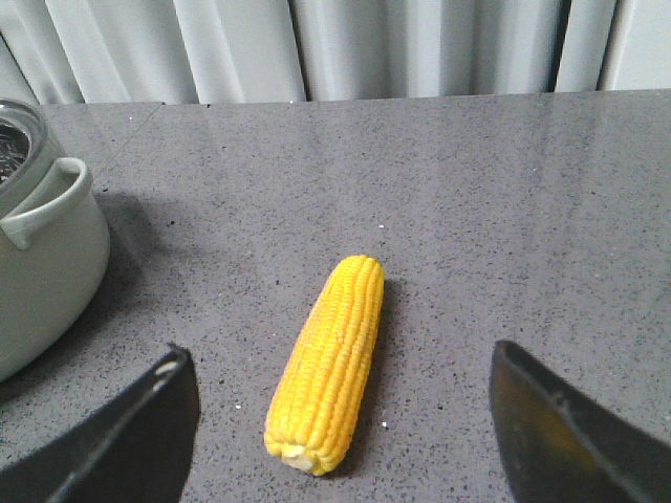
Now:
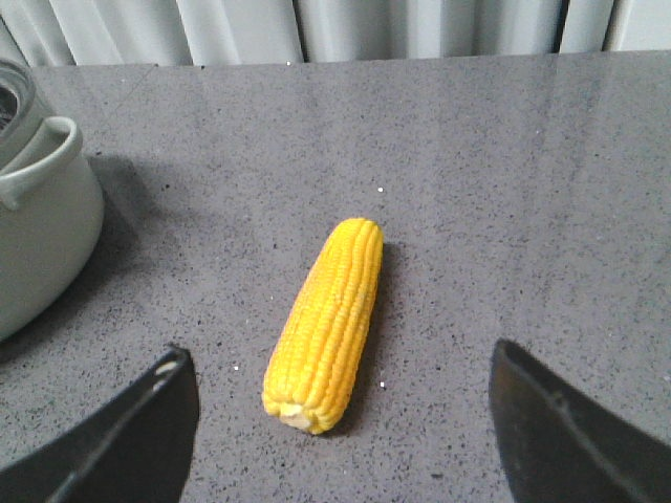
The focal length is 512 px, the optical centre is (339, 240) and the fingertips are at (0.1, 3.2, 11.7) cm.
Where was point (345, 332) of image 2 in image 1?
[347, 371]
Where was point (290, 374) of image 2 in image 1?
[292, 414]
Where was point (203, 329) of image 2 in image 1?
[206, 367]
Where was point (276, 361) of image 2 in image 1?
[278, 400]
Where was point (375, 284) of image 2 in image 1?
[377, 322]
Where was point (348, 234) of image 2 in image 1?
[350, 271]
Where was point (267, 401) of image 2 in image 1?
[269, 442]
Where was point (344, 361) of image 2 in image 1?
[346, 400]
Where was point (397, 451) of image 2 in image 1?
[400, 493]
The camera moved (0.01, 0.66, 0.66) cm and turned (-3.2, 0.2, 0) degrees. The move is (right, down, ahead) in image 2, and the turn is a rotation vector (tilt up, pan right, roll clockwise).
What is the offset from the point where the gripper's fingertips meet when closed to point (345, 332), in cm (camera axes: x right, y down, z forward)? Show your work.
In image 1: (347, 371)
Lens distortion: small
Without the rotation = (347, 371) rotated by (3.2, -0.2, 0) degrees = (345, 341)
Shift in y = 341 - 332 = 9 px, too small to triangulate
Depth ≈ 30.3 cm
Right of the camera = (x - centre x) * depth / focal length = (345 - 339) * 30.3 / 512 = 0.4 cm
Down from the camera = (y - centre y) * depth / focal length = (332 - 240) * 30.3 / 512 = 5.4 cm
Offset = (right, down, depth) - fingertips = (0.4, 5.4, 30.3) - (0.1, 3.2, 11.7) = (0.3, 2.2, 18.6) cm
Between the fingers? no
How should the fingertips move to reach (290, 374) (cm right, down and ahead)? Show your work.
In image 1: (292, 414)
Lens distortion: small
Without the rotation = (292, 414) rotated by (3.2, -0.2, 0) degrees = (291, 383)
Shift in y = 383 - 374 = 9 px, too small to triangulate
Depth ≈ 28.1 cm
Right of the camera = (x - centre x) * depth / focal length = (290 - 339) * 28.1 / 512 = -2.7 cm
Down from the camera = (y - centre y) * depth / focal length = (374 - 240) * 28.1 / 512 = 7.4 cm
Offset = (right, down, depth) - fingertips = (-2.7, 7.4, 28.1) - (0.1, 3.2, 11.7) = (-2.8, 4.2, 16.4) cm
Between the fingers? no
